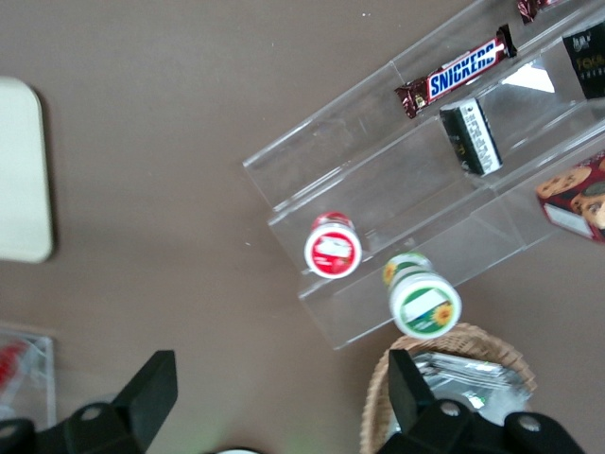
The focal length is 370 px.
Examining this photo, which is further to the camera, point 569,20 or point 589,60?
point 569,20

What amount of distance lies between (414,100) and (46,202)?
551 millimetres

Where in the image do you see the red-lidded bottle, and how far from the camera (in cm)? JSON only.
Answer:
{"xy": [333, 252], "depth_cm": 36.2}

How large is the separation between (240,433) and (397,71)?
24.93 inches

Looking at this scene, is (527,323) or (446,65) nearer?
(446,65)

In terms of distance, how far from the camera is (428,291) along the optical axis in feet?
0.989

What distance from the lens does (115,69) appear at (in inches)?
19.62

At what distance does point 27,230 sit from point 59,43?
28.2 centimetres

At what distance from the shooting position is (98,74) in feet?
1.645

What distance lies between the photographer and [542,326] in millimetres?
550

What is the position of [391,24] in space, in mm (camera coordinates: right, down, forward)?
(109, -261, 463)

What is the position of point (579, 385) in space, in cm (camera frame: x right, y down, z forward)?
(43.1, 24.9, 56.9)

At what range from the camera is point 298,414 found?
0.616 m

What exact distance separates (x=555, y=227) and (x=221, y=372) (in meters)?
0.521

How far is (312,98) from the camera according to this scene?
0.492 metres

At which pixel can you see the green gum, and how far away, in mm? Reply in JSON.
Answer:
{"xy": [423, 303], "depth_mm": 303}

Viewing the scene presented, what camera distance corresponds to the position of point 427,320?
30.6cm

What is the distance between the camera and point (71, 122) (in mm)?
520

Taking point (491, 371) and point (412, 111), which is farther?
point (491, 371)
